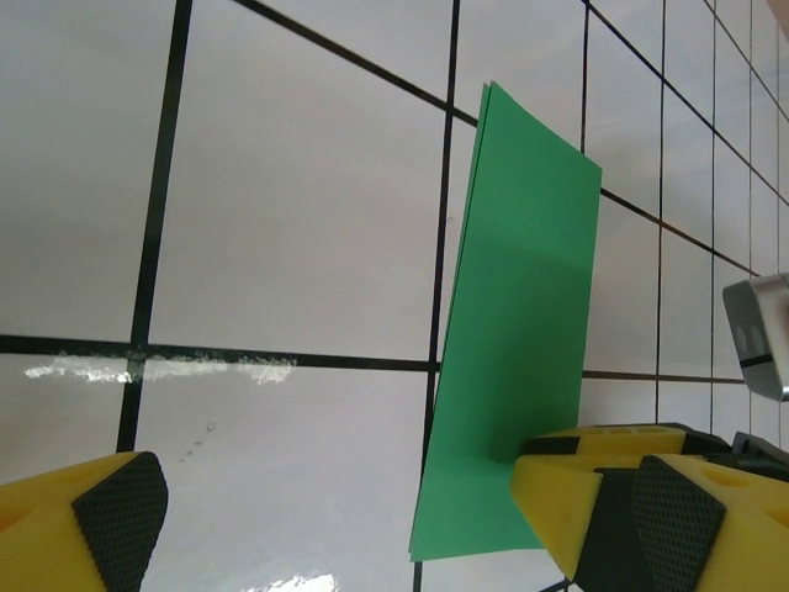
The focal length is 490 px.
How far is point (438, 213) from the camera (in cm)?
18.5
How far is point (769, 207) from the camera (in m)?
0.493
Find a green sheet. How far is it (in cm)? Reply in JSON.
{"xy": [515, 329], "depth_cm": 21.3}
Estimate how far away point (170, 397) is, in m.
0.122
